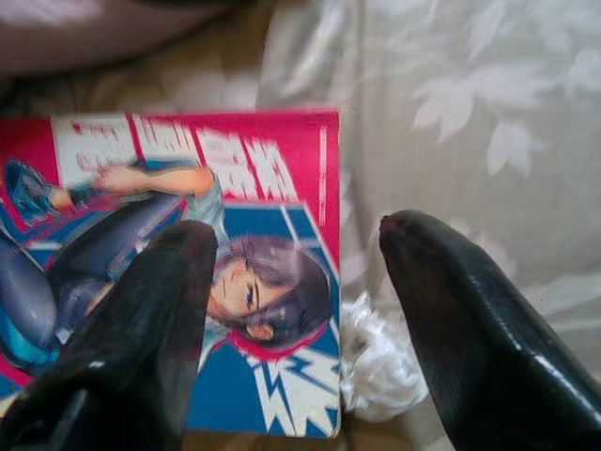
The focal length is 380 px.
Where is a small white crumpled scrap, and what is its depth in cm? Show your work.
Position in the image: (376, 361)
Edge pixels: (354, 300), (393, 417)
Span in the image = sqrt((393 - 354)**2 + (417 - 300)**2) = 123 px
Physical span ~ 4.7 cm
Distance from the camera = focal length * physical span / span in the image = 380 * 4.7 / 123 = 14.5 cm
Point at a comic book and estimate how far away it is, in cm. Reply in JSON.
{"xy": [269, 282], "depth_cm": 16.6}
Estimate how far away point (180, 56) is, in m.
0.22
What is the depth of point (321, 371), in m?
0.15
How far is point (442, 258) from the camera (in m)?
0.07
